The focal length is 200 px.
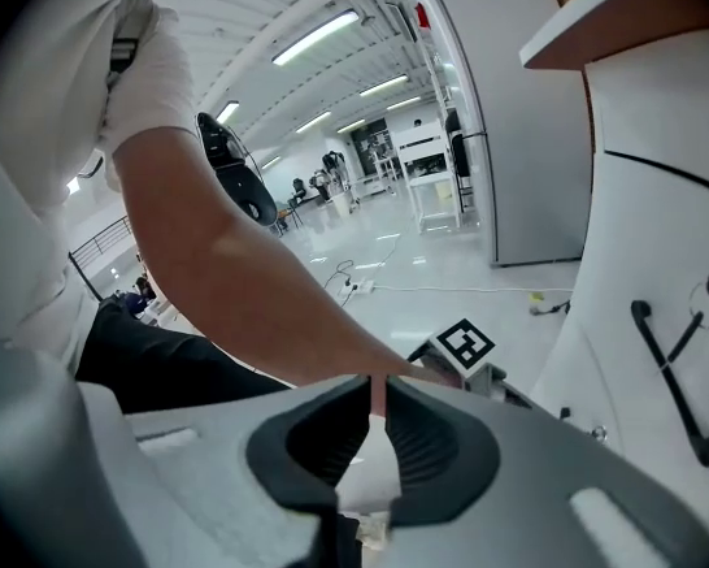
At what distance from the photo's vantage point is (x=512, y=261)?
35.32 inches

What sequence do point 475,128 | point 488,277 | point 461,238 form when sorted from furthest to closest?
point 461,238, point 488,277, point 475,128

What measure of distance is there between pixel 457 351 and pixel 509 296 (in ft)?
2.885

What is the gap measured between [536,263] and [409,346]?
0.879m

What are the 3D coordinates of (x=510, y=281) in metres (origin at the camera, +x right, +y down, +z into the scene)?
(0.822, -0.008, 0.849)

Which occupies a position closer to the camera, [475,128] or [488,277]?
[475,128]

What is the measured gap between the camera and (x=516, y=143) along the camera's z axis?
1.877 ft

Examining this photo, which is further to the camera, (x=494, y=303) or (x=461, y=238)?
(x=461, y=238)

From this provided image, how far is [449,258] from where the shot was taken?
1.241 meters

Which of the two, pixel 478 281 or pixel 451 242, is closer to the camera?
pixel 478 281

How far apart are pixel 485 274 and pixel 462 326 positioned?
3.256 feet

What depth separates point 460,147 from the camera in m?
1.395

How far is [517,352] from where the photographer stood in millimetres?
586

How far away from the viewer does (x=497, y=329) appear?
0.702 m

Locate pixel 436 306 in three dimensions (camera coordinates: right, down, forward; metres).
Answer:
(0.431, 0.119, 0.970)

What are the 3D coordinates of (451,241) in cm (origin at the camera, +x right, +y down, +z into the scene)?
(75.6, -33.8, 140.5)

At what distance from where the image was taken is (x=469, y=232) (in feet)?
4.572

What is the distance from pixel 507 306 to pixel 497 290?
0.381 ft

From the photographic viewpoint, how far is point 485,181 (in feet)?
2.446

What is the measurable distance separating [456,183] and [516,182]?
34.19 inches

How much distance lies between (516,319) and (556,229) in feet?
1.786

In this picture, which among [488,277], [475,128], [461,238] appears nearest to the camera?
[475,128]

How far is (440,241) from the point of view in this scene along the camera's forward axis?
1456mm
